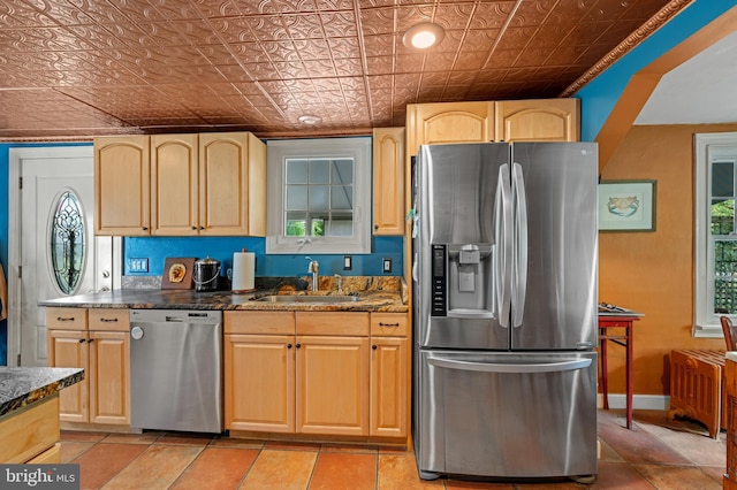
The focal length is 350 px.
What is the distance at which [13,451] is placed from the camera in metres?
0.89

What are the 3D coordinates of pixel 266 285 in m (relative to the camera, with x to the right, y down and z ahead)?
(-0.87, 0.35, 2.96)

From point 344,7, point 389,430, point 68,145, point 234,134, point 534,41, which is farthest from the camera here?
point 68,145

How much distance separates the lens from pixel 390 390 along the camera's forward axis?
85.6 inches

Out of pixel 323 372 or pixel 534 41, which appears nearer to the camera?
pixel 534 41

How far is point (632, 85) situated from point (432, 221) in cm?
121

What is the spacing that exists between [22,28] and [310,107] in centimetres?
145

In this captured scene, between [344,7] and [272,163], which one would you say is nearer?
[344,7]

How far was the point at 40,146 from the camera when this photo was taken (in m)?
3.09

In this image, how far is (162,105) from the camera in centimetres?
239

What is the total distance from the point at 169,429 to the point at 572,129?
126 inches

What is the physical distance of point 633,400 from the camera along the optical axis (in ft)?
9.02

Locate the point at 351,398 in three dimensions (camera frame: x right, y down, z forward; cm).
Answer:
(-11, 97, 219)

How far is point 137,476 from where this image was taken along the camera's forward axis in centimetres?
196

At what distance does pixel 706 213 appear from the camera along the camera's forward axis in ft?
8.96

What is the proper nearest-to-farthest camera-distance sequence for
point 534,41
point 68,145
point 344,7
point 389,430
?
point 344,7 → point 534,41 → point 389,430 → point 68,145

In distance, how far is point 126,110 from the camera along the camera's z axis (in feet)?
8.20

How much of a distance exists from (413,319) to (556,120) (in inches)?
59.0

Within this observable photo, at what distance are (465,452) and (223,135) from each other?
2.66 meters

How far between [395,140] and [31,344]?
3.61 metres

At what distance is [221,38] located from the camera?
1626 millimetres

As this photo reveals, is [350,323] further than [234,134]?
No

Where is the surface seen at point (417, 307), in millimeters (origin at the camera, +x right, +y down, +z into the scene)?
(290, 372, 2061)
